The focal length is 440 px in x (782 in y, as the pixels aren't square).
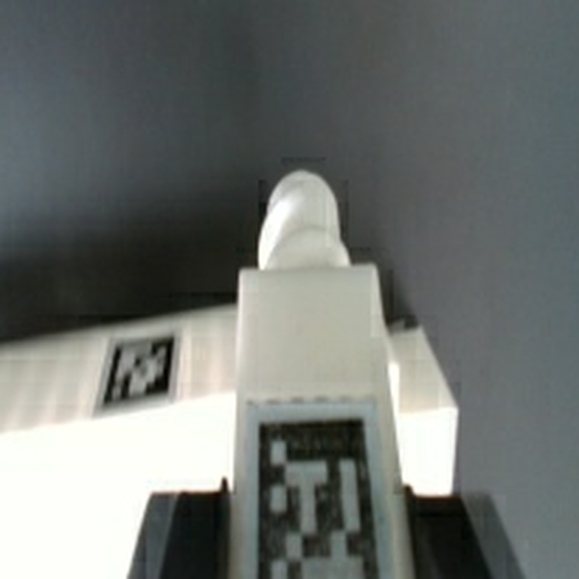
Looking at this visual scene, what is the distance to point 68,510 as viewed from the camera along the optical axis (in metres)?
0.168

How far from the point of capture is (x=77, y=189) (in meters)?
0.142

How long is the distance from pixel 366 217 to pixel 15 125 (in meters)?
0.114

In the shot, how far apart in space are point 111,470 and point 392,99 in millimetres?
126

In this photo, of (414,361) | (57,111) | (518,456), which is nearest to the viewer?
(57,111)

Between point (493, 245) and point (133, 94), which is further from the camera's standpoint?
point (493, 245)

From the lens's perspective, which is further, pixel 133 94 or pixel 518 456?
pixel 518 456

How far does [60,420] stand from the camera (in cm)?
13.5

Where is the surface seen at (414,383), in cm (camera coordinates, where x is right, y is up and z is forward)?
(4.4, -1.9, 15.8)

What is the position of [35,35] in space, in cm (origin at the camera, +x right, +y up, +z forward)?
(-7.5, 4.2, 13.0)

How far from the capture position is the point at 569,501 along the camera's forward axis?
211 mm

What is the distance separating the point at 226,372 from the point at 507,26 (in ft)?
0.370

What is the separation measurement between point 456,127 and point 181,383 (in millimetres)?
105

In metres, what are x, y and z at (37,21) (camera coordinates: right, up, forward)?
(-0.073, 0.044, 0.129)

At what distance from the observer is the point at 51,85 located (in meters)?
0.134

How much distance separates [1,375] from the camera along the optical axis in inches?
5.77

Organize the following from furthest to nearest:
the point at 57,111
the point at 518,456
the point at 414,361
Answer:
1. the point at 518,456
2. the point at 414,361
3. the point at 57,111

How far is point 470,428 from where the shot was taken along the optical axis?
0.190 meters

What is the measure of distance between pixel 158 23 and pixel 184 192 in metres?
0.030

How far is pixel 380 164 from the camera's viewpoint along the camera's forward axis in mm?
154

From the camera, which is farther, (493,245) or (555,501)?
(555,501)

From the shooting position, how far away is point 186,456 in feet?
0.552

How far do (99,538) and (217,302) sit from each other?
0.072 m
